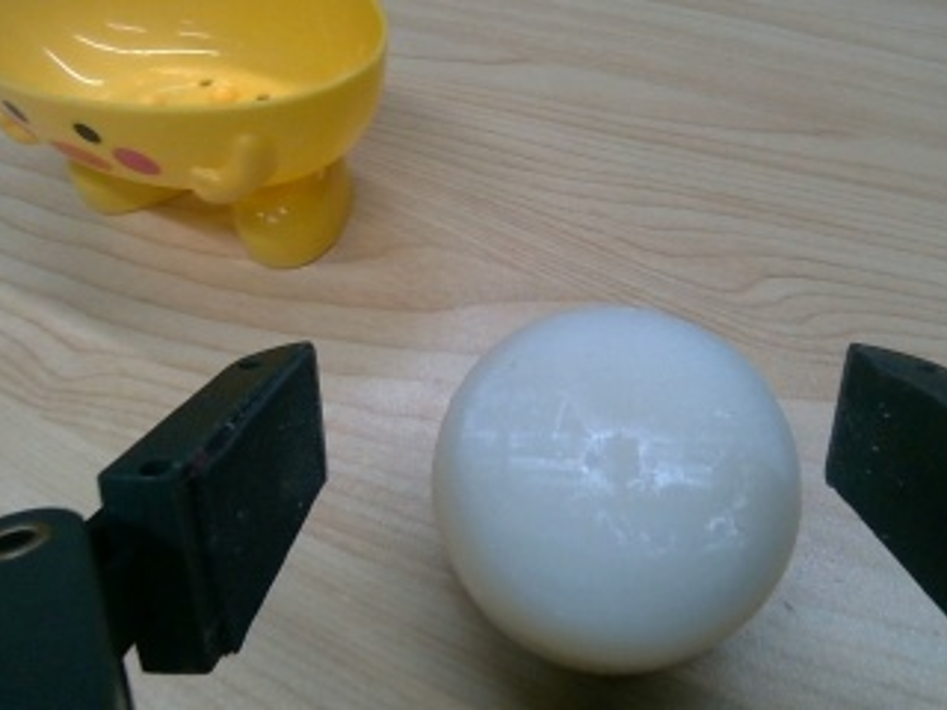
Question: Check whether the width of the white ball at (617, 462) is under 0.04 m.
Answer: no

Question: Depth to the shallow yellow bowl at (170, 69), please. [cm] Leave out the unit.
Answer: 18.9

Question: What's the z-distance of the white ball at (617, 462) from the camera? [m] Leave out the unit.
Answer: 0.107

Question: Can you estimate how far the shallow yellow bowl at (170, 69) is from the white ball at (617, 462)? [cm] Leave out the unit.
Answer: 17.8

